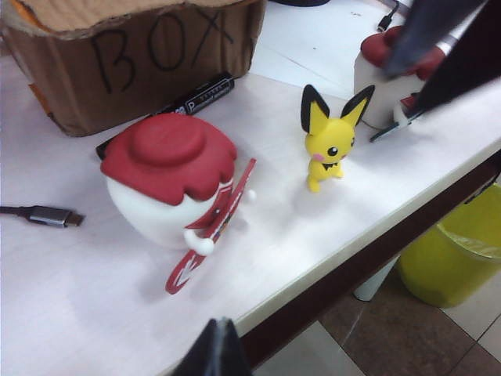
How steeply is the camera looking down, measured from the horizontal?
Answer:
~46°
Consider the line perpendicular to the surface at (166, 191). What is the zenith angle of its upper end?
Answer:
~27°
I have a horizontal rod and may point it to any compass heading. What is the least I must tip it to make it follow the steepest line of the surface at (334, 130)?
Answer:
~46°
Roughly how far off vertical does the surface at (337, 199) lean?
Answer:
~90°
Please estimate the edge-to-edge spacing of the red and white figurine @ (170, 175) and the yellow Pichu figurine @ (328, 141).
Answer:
~2 inches
